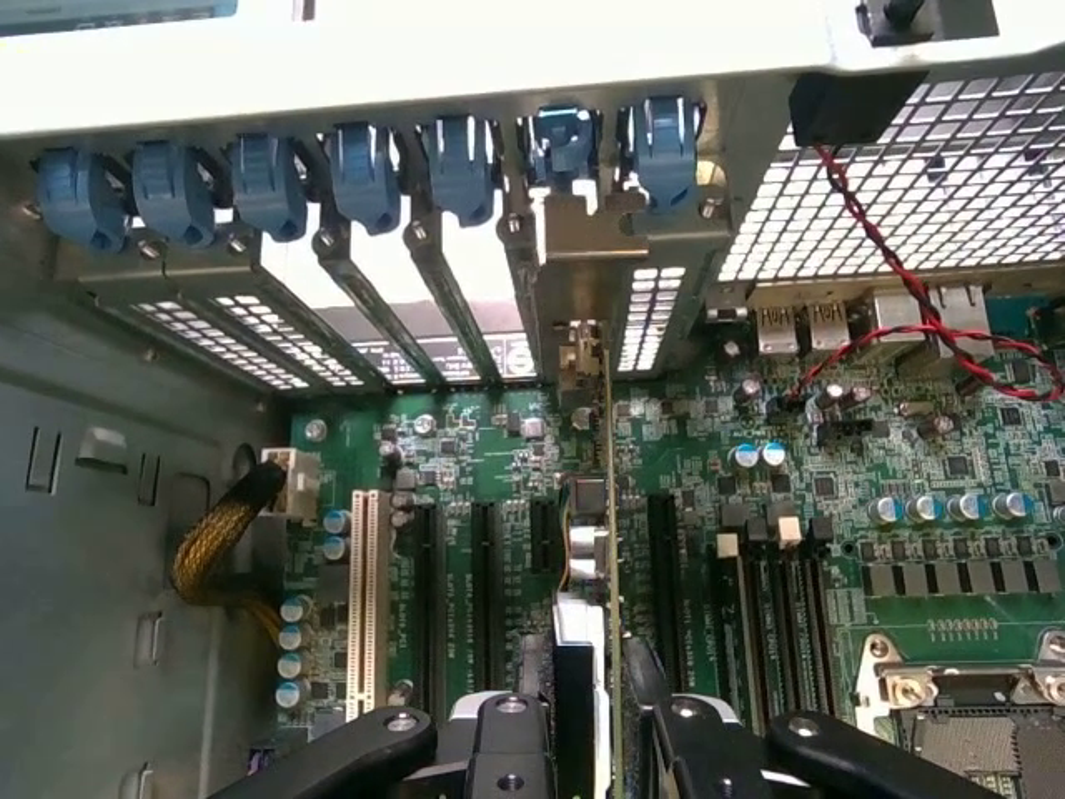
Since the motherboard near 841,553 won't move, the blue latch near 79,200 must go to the right in the image to meet it.
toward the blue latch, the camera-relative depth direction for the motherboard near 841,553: closer
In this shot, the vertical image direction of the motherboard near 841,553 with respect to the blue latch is down.
